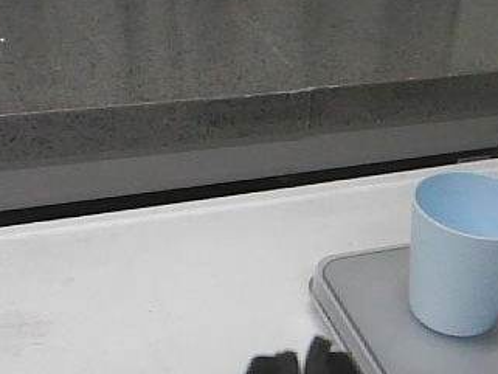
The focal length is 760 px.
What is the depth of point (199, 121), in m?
0.61
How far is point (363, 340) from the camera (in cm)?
46.4
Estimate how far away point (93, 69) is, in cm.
63.4
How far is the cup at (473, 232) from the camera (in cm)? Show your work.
True span ≈ 10.1 cm
Endpoints: (459, 336), (482, 175)
Apparent span = √((482 − 459)² + (336 − 175)²) = 163 px
Distance = focal length × true span ÷ apparent span = 760 × 10.1 ÷ 163 = 47.1 cm
